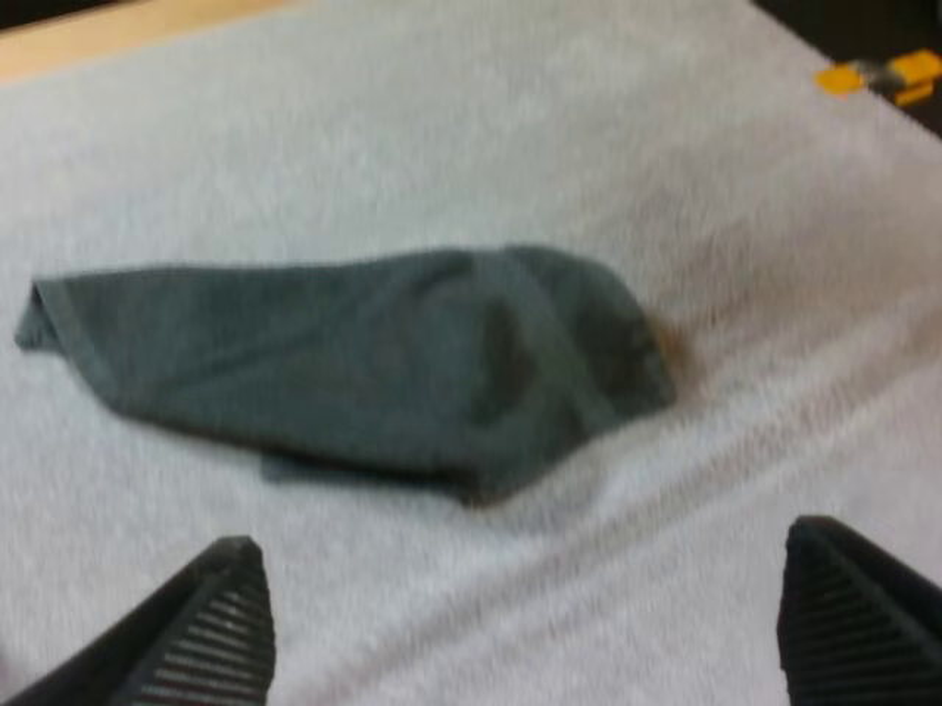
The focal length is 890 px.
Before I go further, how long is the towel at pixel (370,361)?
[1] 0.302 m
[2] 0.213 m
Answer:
[1]
